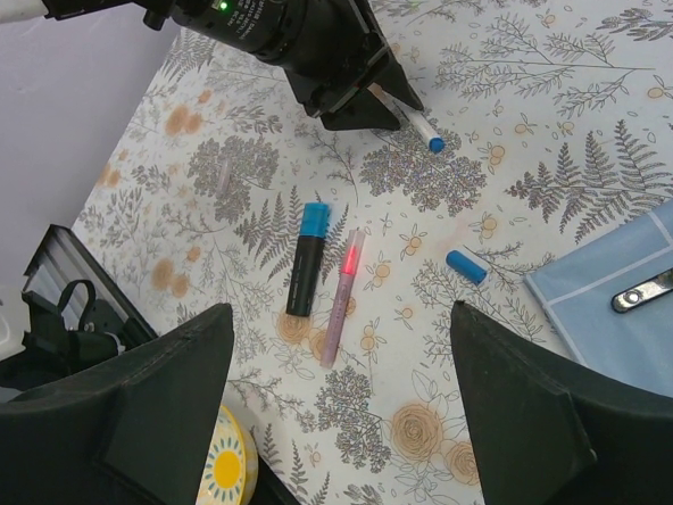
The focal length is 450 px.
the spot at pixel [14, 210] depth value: 0.67m
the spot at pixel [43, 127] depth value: 0.65m
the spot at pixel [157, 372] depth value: 0.09m
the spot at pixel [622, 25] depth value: 0.32m
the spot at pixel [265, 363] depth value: 0.42m
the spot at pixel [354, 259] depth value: 0.38m
